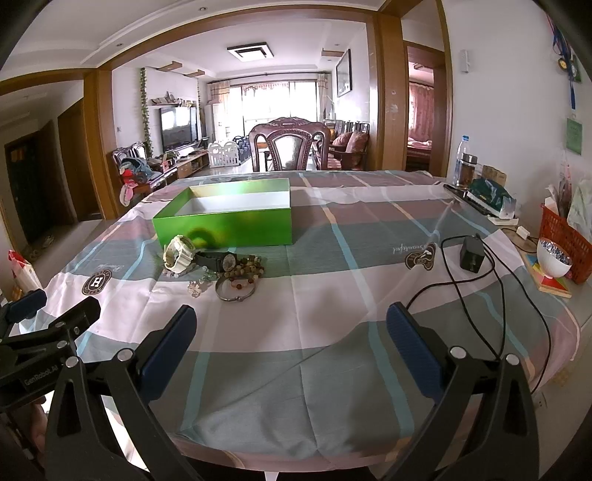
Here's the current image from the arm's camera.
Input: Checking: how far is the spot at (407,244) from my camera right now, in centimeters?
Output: ~41.4 centimeters
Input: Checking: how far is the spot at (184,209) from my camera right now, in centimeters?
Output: ~52.9 centimeters
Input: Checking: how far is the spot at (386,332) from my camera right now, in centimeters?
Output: ~24.4 centimeters
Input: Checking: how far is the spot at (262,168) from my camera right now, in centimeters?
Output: ~148.6 centimeters
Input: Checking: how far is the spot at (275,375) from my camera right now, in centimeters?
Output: ~20.7 centimeters
